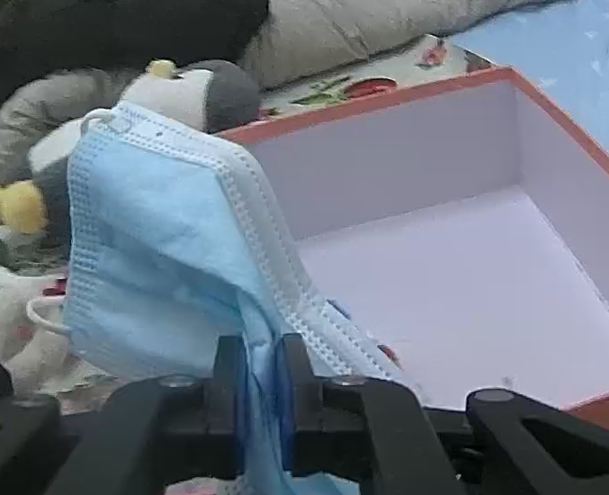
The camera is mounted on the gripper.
Judging from the image, how far is the surface at (217, 425) from the blue mask at (162, 265)?
Options: 7.6 centimetres | 4.6 centimetres
7.6 centimetres
Distance between the surface at (362, 360) and the surface at (407, 356) please
Options: 69.5 centimetres | 149.3 centimetres | 32.4 centimetres
32.4 centimetres
Measure the straight-line distance from the surface at (65, 264) to the surface at (501, 106).
Options: 91.2 centimetres | 44.0 centimetres | 189.1 centimetres
44.0 centimetres
Depth reading at the surface at (407, 356)?
Options: 30.9 centimetres | 46.0 centimetres
46.0 centimetres
